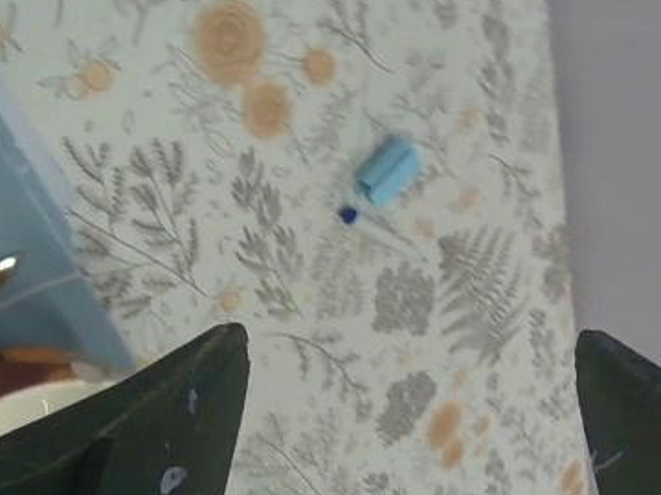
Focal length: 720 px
front-most of point 520,255, point 68,481	point 68,481
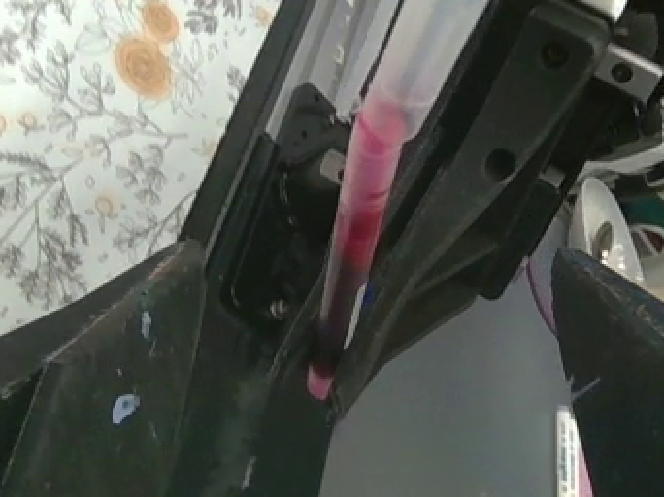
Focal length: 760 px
front-most of point 404,364, point 340,472	point 340,472
